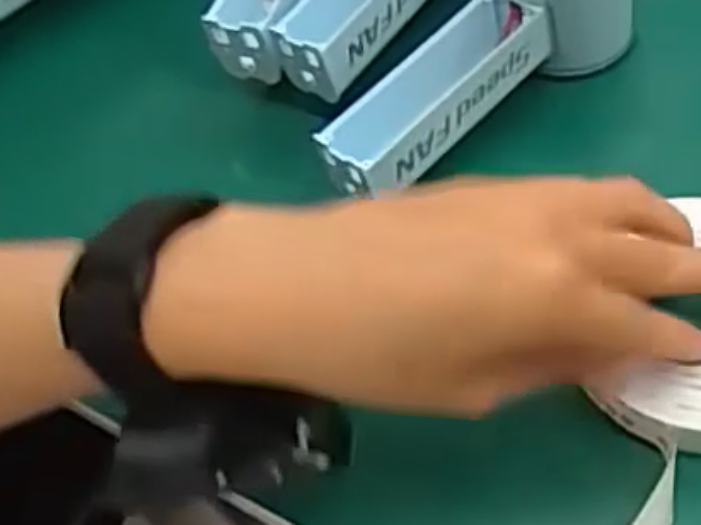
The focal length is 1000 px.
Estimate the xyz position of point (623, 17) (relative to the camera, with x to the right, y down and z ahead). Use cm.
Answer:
(10.7, -9.6, 37.8)

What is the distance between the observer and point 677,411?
291 mm

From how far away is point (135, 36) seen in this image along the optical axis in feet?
1.536

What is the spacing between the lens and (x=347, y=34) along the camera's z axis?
1.279 feet

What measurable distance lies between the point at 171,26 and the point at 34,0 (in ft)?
0.219

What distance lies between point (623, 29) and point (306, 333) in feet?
0.657

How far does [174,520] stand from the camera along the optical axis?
1.609 feet

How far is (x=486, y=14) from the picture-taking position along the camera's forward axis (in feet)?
1.263

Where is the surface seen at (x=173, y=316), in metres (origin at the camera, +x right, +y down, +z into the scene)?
(-0.044, 0.014, 0.270)

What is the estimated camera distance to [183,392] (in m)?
0.290

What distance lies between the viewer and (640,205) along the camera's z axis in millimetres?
277

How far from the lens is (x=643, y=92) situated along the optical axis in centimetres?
39.2

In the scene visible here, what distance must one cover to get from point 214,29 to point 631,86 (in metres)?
0.168

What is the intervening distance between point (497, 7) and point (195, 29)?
0.143m

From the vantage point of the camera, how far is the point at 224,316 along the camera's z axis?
26.7 centimetres

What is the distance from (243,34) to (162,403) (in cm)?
16.7

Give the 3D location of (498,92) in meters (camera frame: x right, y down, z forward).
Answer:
(0.057, -0.065, 0.374)
